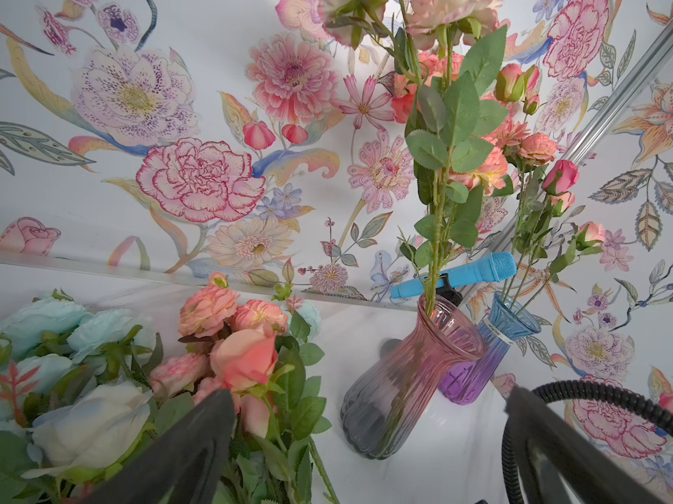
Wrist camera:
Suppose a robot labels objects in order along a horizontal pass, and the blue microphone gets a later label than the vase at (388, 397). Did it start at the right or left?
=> left
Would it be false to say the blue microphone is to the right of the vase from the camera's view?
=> no
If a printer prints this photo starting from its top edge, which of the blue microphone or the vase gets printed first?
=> the blue microphone
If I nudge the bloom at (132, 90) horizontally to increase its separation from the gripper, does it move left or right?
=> left
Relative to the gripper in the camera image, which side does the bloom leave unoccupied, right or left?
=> right
